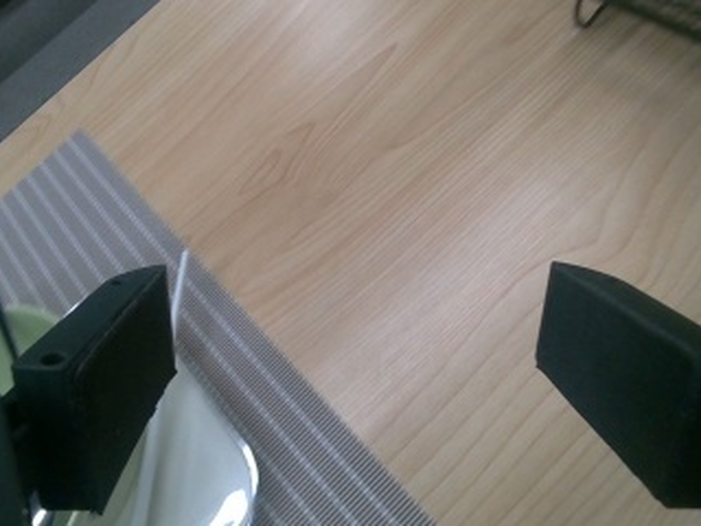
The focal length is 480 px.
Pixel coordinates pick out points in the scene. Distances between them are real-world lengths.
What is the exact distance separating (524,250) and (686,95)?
11.4 cm

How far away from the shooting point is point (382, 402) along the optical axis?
0.719 feet

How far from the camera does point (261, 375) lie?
232 mm

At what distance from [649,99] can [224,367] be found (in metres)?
0.252

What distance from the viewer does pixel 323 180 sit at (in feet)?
0.879

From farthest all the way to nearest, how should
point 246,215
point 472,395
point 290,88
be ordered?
point 290,88, point 246,215, point 472,395

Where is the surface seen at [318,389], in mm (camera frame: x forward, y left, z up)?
(226, 16, -60)

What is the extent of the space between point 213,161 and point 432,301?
158 millimetres

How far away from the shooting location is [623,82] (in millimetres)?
257

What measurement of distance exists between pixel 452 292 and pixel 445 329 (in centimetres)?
1.9

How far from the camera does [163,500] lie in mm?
215

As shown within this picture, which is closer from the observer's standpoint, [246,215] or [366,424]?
[366,424]

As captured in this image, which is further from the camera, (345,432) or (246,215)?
(246,215)

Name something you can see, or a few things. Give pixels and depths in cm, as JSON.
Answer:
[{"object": "white dish", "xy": [193, 461], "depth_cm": 22.0}]

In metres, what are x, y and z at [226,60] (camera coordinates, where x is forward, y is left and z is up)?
(0.318, 0.085, 0.139)

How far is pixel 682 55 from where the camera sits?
0.841 feet

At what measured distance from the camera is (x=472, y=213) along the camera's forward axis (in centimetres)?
24.5

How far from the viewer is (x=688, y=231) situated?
0.224 meters
